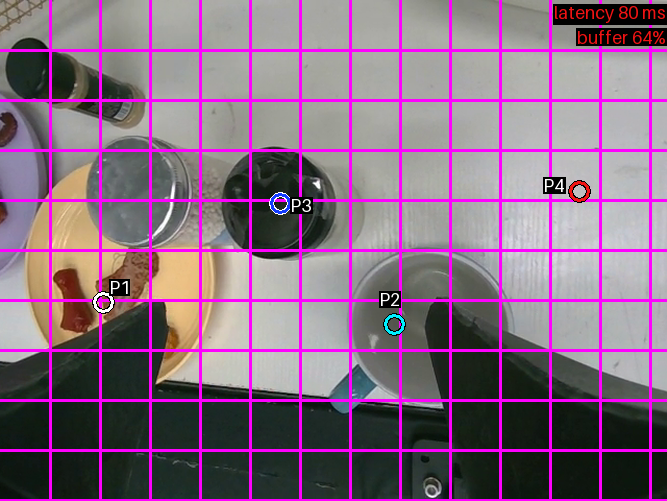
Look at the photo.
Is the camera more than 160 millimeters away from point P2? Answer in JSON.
{"answer": true}
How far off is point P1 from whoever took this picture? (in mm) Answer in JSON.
{"answer_mm": 393}
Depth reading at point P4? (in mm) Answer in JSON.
{"answer_mm": 310}
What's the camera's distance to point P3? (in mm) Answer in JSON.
{"answer_mm": 239}
